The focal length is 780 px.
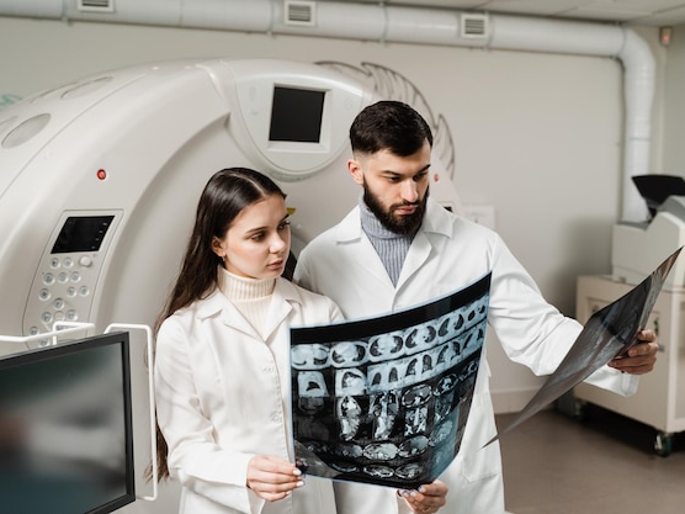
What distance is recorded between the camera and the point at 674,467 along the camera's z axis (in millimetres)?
3423

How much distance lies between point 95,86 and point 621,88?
3332mm

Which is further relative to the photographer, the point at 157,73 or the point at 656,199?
the point at 656,199

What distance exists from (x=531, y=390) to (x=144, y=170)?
3098 mm

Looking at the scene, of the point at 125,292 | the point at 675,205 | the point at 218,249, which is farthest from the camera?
the point at 675,205

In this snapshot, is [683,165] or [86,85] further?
[683,165]

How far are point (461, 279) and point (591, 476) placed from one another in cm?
213

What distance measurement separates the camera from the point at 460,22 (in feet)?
12.4

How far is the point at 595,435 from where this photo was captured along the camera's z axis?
152 inches

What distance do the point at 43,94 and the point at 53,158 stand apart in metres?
0.50

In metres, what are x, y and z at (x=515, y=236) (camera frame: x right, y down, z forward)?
(0.93, -0.11, 4.16)

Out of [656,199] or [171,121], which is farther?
[656,199]

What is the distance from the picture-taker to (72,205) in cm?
156

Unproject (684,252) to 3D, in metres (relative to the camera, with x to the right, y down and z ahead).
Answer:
(1.53, -0.02, 3.46)

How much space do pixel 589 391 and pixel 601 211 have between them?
1058mm

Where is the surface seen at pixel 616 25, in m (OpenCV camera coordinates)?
(1.47, -1.24, 4.16)

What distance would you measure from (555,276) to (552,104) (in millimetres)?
940

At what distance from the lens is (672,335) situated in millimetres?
3468

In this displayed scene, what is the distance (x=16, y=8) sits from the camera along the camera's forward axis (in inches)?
119

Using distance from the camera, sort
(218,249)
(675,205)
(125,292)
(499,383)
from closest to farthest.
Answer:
(218,249)
(125,292)
(675,205)
(499,383)

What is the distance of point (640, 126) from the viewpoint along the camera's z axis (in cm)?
418

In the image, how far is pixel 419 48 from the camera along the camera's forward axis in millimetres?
3835

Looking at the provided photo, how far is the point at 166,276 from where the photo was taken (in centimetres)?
171
